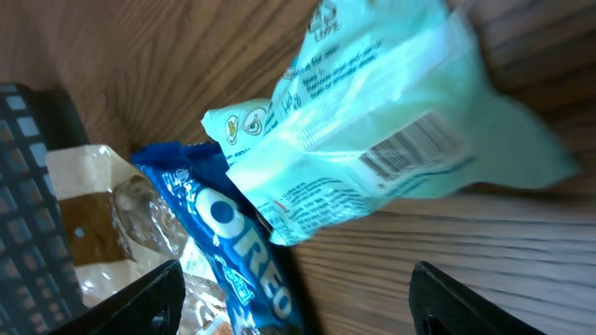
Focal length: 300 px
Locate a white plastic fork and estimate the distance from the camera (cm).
White plastic fork not visible

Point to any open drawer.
Not in this picture

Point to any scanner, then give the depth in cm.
No scanner in this image

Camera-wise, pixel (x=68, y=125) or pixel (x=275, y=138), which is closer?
pixel (x=275, y=138)

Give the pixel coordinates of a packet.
(x=372, y=121)

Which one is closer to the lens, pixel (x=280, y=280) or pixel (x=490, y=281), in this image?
pixel (x=490, y=281)

